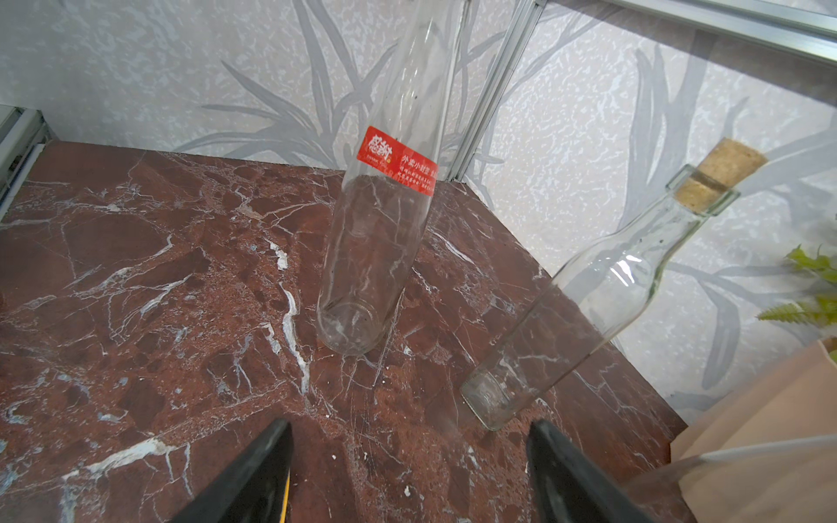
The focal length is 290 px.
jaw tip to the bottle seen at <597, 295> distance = 170 millimeters
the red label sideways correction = 18 millimeters left
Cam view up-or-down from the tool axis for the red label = Up
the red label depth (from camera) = 180 millimeters
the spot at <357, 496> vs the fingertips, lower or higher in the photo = Lower
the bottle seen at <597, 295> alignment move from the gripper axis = 128 millimeters right; 20 millimeters down
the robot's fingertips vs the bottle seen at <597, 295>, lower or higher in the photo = Lower
